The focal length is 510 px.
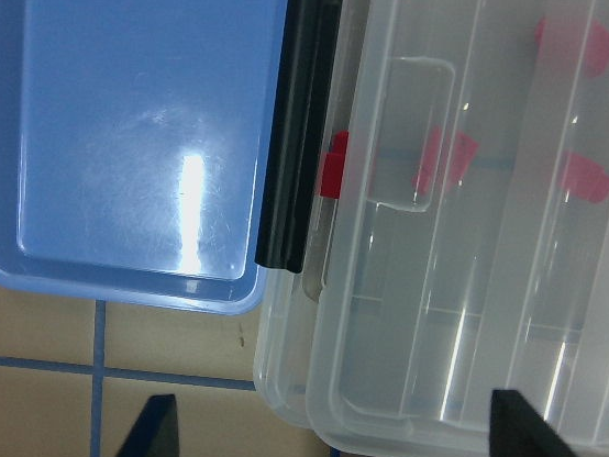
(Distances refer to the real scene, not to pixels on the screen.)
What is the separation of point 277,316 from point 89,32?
309 millimetres

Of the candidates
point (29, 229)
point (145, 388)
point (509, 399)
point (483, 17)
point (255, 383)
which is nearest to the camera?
point (509, 399)

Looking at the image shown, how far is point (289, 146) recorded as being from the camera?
0.277 metres

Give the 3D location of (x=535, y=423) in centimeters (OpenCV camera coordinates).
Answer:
(5.6, 4.7, 12.5)

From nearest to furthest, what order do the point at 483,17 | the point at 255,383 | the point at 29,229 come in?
the point at 255,383
the point at 483,17
the point at 29,229

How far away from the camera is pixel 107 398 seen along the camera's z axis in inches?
19.72

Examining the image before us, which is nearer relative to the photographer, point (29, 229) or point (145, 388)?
point (29, 229)

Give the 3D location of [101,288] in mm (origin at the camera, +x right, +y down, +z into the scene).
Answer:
(-182, 54, 453)

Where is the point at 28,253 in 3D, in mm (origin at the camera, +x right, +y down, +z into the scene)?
(-257, 23, 468)

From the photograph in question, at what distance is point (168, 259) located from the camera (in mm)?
473

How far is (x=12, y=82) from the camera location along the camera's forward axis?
43.4 centimetres

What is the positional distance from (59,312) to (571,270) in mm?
481

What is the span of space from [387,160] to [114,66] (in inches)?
10.02

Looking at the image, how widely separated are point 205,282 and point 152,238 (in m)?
0.064

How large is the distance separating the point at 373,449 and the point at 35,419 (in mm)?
367

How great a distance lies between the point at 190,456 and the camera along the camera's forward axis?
1.685 ft

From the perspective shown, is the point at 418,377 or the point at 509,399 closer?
the point at 509,399

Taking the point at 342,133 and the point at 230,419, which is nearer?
the point at 342,133

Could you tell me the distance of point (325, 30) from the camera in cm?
26.5

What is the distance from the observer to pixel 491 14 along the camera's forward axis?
43.4 cm

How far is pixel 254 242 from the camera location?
0.470 meters

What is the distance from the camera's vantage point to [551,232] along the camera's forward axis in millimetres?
470

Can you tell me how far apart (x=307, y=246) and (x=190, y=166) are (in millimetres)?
211
